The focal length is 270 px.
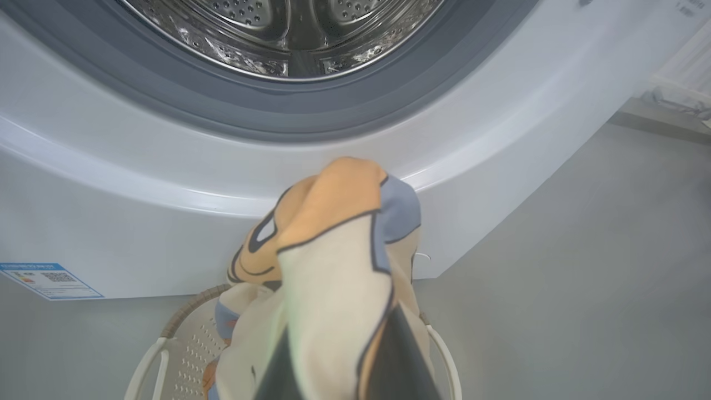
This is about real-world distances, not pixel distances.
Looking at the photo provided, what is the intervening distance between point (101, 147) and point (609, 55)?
1.278 feet

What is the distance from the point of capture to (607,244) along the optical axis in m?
0.724

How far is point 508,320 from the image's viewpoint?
0.516 metres

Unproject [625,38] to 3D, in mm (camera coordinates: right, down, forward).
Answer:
(195, -128, 182)

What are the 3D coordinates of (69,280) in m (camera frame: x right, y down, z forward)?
(-0.336, 0.076, 0.302)

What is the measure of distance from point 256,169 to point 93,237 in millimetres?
173

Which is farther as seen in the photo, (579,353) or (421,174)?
(579,353)

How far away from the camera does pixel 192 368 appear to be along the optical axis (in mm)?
302

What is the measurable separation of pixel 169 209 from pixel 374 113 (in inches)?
7.79

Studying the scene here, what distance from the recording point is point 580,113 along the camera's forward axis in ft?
0.767

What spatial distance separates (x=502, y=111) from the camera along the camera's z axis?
9.38 inches

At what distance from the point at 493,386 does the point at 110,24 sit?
2.042 ft

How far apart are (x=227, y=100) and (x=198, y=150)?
49 millimetres

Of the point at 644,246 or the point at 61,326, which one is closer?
the point at 61,326

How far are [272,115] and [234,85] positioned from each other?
5.2cm

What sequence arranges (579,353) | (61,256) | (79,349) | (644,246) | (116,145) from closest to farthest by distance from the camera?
(116,145)
(61,256)
(79,349)
(579,353)
(644,246)

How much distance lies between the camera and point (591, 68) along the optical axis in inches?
7.89

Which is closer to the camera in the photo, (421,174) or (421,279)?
(421,174)

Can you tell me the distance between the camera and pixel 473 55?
195 mm

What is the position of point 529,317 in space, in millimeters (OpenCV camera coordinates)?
(343, 202, 530)

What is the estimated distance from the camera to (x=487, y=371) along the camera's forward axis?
0.448 metres

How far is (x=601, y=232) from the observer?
0.754 metres

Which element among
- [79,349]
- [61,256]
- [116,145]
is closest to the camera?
[116,145]
